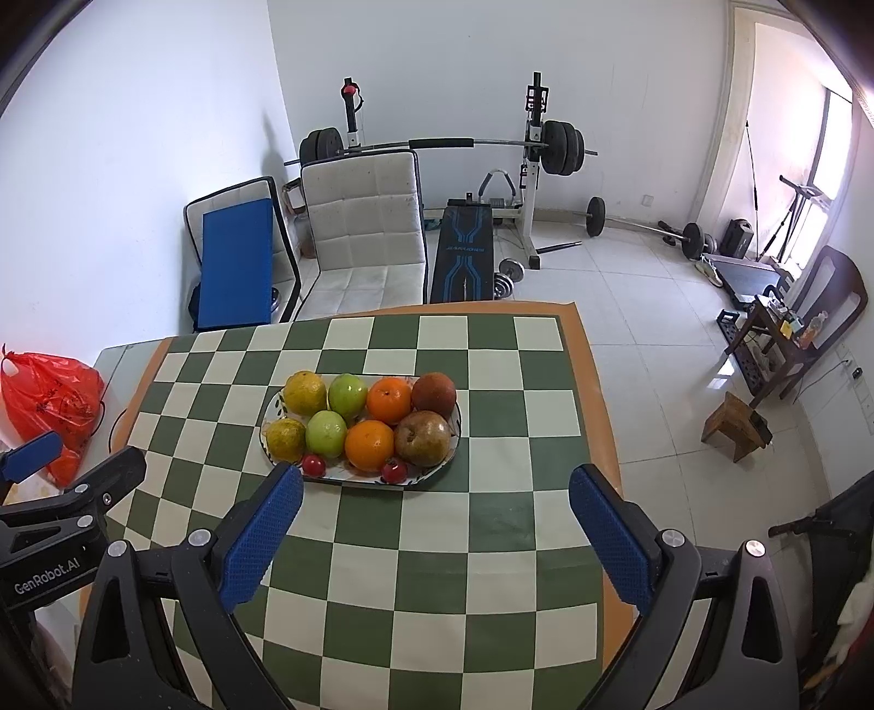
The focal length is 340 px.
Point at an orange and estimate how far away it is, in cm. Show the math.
Position in the image: (368, 444)
Edge pixels: (368, 420), (368, 472)
Size in the image = 472 - 420 = 52 px
True size ≈ 6.2 cm
Depth = focal length * true size / size in the image = 340 * 6.2 / 52 = 40.5 cm
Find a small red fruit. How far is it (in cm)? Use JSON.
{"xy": [314, 464], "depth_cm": 37.4}
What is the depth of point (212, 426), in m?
0.46
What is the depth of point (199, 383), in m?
0.52
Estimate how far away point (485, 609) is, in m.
0.30
